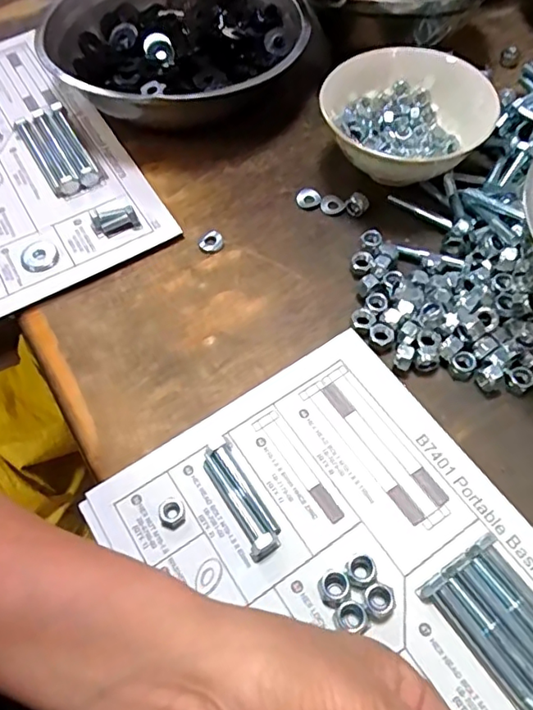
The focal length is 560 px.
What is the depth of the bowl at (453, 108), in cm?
49.7
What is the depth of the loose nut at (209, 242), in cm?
48.2
